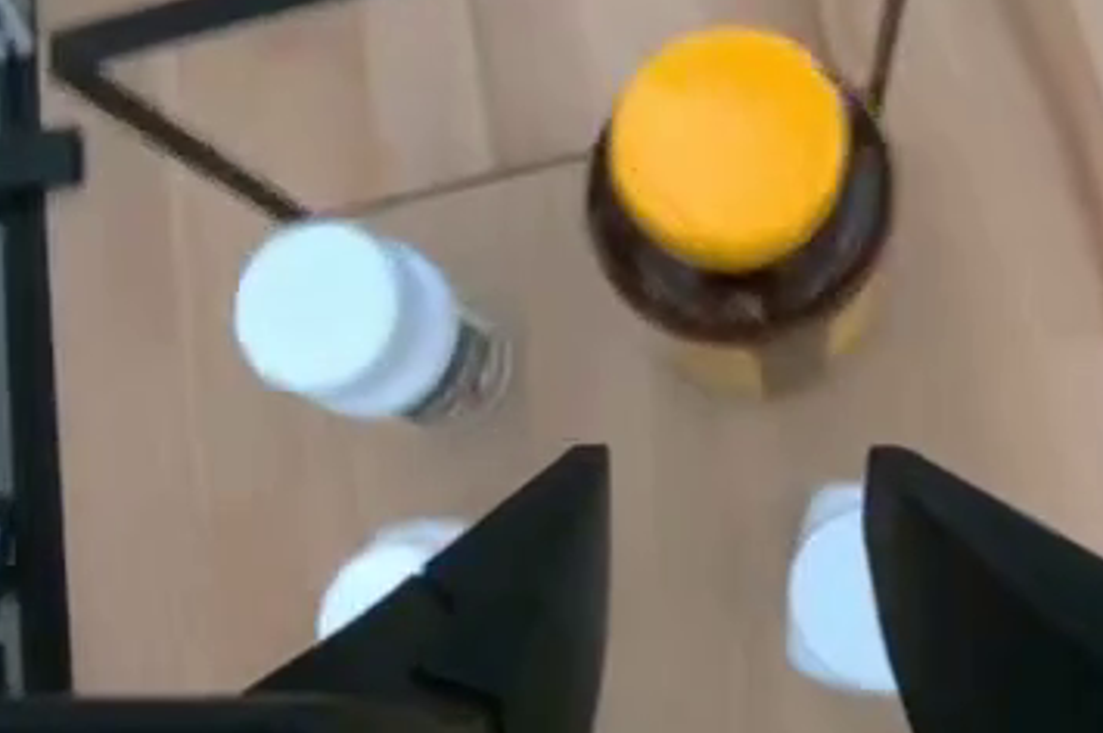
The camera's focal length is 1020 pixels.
one word, left or right: which side of the white-capped bottle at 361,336 is the amber yellow-lidded jar on in the picture?
right
Is the white-capped bottle less broad than 3 in? Answer yes or no.
yes
If the robot picked up the white-capped bottle, would it need to carry it left or right to reach the white cap at 837,650?
right
Image-space vertical direction needed to move the amber yellow-lidded jar onto the white-capped bottle: up or down?
down
Picture-wise, is the white cap at 837,650 up or down from the white-capped bottle?
down
